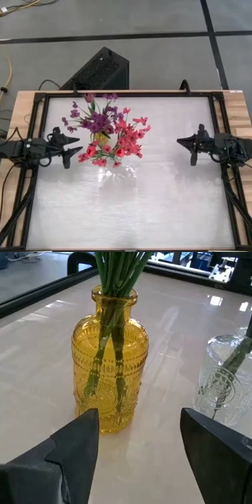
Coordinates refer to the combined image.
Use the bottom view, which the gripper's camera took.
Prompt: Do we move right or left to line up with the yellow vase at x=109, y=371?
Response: left

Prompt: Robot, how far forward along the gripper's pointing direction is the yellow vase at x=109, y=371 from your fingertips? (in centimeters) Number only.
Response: 7.2

